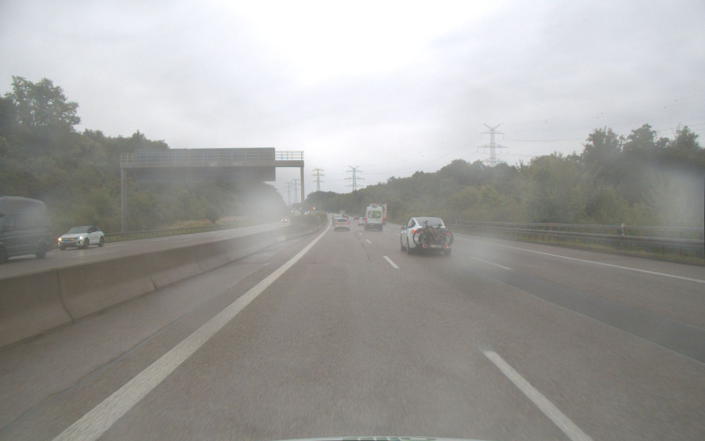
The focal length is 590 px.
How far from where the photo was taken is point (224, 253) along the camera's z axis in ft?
67.3

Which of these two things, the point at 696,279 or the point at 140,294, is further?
the point at 696,279

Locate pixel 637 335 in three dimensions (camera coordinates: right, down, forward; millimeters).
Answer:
(3728, 1505, 7926)

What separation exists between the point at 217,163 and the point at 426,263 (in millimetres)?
44918

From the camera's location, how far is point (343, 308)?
10.4 meters

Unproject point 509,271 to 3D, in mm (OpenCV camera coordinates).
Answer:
(4492, 1540, 17594)

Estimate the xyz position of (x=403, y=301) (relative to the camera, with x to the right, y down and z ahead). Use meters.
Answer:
(0.85, 1.52, 11.15)

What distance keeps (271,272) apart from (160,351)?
992 centimetres

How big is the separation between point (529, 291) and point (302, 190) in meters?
52.6

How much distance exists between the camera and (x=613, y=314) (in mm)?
9620

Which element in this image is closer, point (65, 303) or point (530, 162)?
point (65, 303)

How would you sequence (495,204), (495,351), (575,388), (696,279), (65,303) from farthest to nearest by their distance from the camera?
(495,204) → (696,279) → (65,303) → (495,351) → (575,388)

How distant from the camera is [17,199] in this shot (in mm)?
77066

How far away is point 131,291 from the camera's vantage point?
36.7ft

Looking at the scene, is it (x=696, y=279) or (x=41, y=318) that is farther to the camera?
(x=696, y=279)

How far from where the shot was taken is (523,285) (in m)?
14.0

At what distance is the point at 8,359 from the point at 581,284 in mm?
12002

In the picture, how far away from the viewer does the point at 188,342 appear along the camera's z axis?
7.39 metres

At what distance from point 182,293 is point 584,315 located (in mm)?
7855

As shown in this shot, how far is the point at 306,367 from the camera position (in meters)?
6.15

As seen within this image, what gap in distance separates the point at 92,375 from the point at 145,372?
0.50 metres

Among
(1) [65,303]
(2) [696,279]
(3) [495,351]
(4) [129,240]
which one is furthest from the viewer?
(4) [129,240]

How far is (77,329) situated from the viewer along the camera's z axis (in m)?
8.37
